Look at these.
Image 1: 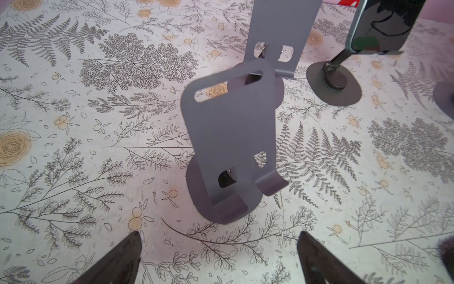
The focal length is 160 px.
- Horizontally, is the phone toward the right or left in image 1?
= right
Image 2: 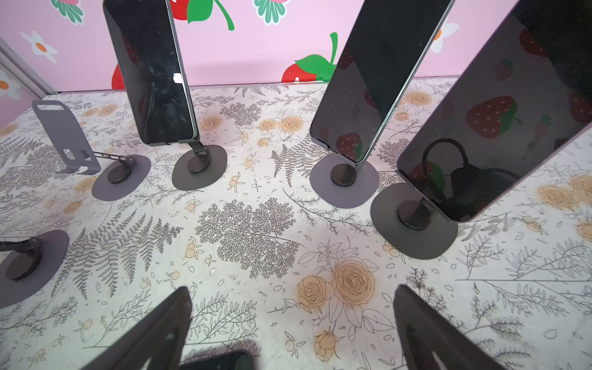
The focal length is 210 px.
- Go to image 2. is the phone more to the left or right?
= left
